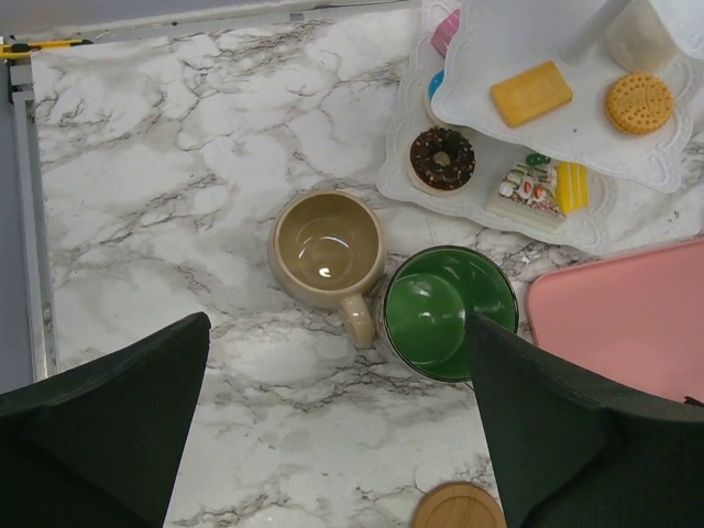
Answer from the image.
Query: how far is the green-inside mug at pixel (446, 283) from the beige mug at pixel (326, 252) in real life
(in centimetres)
Result: around 11.5 cm
Query: Ignore everything else; how wide is the orange cookie at pixel (639, 99), in centimetres?
Result: around 4.9 cm
Query: The chocolate donut at pixel (441, 153): how wide, in centimetres?
Result: around 6.6 cm
Query: So how far away from us is the green-inside mug at pixel (446, 283) in this picture, in centimetres?
Result: around 39.3 cm
Query: What's the z-distance of the chocolate donut at pixel (441, 153) from the camera, in centimetres?
Result: around 43.3 cm
Query: Which lies at a shorter distance from the camera: the orange cookie at pixel (639, 99) or the beige mug at pixel (326, 252)?
Result: the orange cookie
